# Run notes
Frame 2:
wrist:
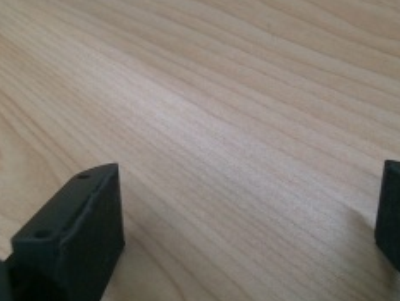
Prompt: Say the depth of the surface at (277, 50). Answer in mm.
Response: 140

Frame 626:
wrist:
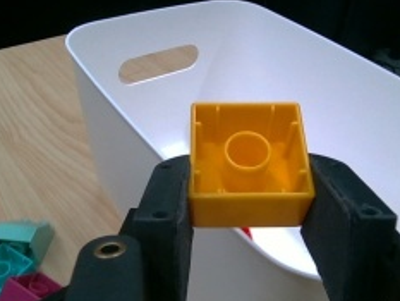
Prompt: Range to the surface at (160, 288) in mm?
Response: 74

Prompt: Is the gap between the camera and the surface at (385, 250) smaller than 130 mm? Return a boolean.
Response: True

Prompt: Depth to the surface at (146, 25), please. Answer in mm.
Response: 313

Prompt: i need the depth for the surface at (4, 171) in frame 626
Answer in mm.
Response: 367

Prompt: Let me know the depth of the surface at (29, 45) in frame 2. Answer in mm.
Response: 146

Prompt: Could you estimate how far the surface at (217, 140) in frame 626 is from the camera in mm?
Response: 120

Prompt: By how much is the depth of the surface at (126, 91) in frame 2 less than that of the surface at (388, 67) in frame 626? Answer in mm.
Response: 1876

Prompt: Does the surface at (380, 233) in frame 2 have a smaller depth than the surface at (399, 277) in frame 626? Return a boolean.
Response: False

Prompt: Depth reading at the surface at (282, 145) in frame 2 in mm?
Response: 118

